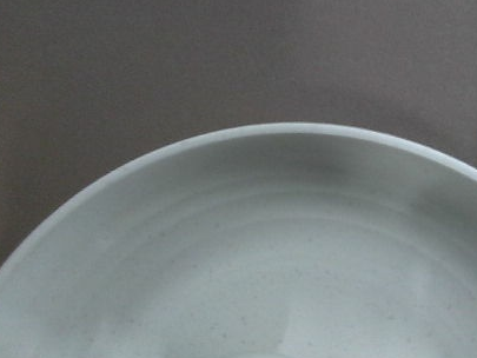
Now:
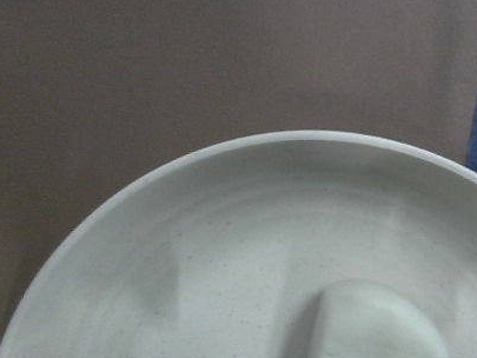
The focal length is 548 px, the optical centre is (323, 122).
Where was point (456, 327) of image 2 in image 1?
[465, 356]
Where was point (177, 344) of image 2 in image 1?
[153, 357]
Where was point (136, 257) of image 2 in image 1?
[113, 256]
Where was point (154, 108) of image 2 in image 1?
[146, 97]
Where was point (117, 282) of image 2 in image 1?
[91, 282]
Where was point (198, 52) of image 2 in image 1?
[196, 39]
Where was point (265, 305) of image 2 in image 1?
[253, 319]
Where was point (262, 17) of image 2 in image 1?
[266, 4]
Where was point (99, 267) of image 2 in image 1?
[71, 265]
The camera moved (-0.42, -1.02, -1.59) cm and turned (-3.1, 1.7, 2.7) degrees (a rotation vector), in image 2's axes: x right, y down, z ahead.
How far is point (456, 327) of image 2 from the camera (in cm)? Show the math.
In image 1: (465, 356)
Lens distortion: small
With the camera's turn undone = (465, 356) rotated by (3.1, -1.7, -2.7) degrees = (455, 314)
Shift in y = 314 - 327 = -13 px
Pixels from centre = 314 - 122 = 192 px
Depth = (focal length * move down - pixels from centre * move ahead) / shift = (548 * (-1.02) - 192 * (-1.59)) / (-13) = (-558.96 - (-305.28)) / (-13) = -253.68 / (-13) = 19.5 cm
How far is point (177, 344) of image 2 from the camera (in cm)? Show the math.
In image 1: (153, 357)
Lens distortion: small
With the camera's turn undone = (153, 357) rotated by (3.1, -1.7, -2.7) degrees = (149, 333)
Shift in x = 149 - 177 = -28 px
Pixels from centre = 149 - 323 = -174 px
Depth = (focal length * move right - pixels from centre * move ahead) / shift = (548 * (-0.42) - (-174) * (-1.59)) / (-28) = (-230.16 - 276.66) / (-28) = -506.82 / (-28) = 18.1 cm
